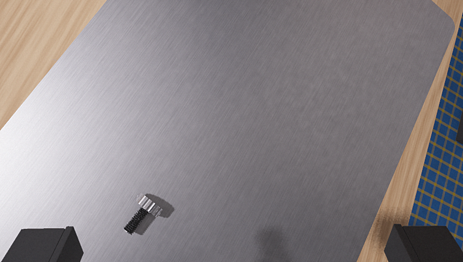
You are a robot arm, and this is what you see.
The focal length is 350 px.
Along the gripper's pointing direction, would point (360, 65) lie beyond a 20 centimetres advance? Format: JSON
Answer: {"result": true}
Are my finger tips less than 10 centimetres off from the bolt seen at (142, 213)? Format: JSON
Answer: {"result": false}
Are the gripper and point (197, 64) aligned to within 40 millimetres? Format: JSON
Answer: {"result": false}
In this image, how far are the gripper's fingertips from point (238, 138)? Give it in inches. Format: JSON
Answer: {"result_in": 9.2}
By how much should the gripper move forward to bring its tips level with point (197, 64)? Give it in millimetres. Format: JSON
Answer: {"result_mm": 243}
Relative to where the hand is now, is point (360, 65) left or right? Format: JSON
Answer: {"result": "right"}
